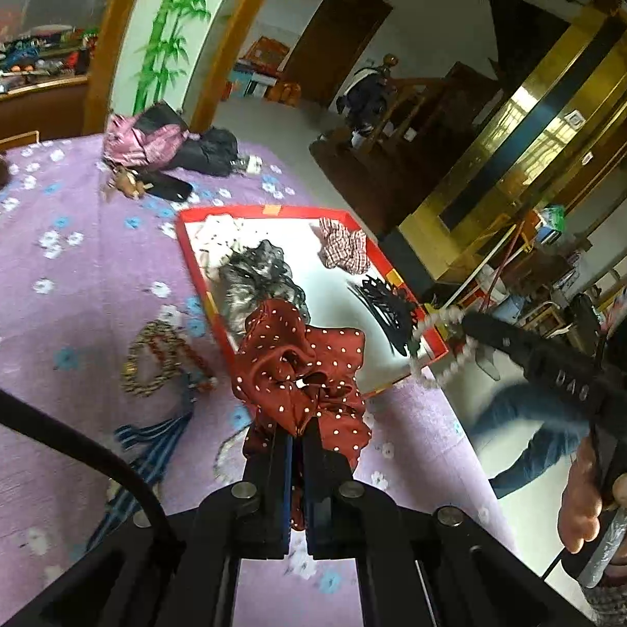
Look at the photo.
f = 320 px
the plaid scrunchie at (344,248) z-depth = 39.8 cm
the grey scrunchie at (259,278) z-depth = 26.9 cm
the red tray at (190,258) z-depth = 31.1 cm
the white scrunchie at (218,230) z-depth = 31.5 cm
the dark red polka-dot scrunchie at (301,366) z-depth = 12.3 cm
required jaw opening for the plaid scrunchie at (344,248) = 6.2 cm
